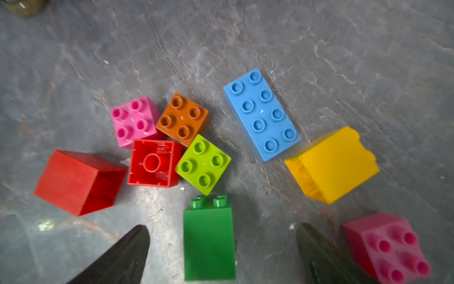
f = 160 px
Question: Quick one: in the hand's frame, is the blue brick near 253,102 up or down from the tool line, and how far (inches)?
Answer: up 2.3

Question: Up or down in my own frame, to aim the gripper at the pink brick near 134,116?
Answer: up

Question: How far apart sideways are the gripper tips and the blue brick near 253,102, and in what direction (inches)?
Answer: right 0.9

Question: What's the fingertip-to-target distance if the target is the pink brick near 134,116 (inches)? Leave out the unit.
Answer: 4.1

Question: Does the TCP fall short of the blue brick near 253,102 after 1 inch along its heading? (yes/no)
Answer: Yes.

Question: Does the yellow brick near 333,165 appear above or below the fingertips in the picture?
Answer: Above.

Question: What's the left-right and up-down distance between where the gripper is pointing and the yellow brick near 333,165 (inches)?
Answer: right 2.7 and up 1.2

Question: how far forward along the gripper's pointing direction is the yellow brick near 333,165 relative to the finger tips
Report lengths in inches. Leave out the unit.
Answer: 0.8

